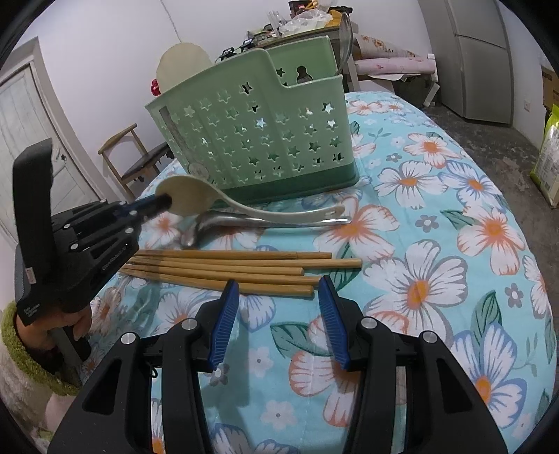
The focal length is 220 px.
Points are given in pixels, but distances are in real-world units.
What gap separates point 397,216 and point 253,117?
13.6cm

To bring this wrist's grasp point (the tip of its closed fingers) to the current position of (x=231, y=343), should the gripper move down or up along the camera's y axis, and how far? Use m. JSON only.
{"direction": "down", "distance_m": 0.034}

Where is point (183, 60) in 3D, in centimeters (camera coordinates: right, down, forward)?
(-8.5, -15.6, 13.6)

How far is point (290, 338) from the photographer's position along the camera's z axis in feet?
0.369

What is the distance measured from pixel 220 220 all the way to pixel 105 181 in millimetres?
1612

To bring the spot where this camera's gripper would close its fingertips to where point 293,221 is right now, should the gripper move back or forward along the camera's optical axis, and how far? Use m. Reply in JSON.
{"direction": "forward", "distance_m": 0.045}

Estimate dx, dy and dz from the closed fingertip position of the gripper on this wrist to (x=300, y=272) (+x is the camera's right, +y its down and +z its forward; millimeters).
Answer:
(14, -9, 9)

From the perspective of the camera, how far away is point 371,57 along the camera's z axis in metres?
1.241

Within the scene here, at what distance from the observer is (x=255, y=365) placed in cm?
10.6

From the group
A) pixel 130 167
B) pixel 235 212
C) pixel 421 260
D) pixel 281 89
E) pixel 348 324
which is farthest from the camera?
pixel 130 167

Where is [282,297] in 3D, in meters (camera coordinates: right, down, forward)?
(0.004, 0.042, 0.134)

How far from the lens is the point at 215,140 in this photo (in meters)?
0.177

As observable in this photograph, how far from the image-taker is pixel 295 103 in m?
0.144

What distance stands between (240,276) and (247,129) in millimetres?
118

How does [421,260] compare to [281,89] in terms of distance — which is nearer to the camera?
[421,260]

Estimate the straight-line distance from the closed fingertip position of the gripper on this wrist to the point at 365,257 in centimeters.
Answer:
6.0

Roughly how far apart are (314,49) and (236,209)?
0.175 metres

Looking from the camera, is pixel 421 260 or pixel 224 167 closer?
pixel 421 260

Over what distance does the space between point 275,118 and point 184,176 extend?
0.090 m

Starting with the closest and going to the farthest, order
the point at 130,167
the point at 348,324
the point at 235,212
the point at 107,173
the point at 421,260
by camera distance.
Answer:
the point at 348,324, the point at 421,260, the point at 235,212, the point at 107,173, the point at 130,167

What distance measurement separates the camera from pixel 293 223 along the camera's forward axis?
174mm

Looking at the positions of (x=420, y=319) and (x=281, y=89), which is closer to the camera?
(x=420, y=319)

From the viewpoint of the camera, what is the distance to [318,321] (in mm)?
115

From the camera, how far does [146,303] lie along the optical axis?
163 millimetres

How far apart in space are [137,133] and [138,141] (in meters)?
0.094

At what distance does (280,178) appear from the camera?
0.651 feet

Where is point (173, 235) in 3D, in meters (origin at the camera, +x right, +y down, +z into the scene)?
(-0.116, 0.006, 0.222)
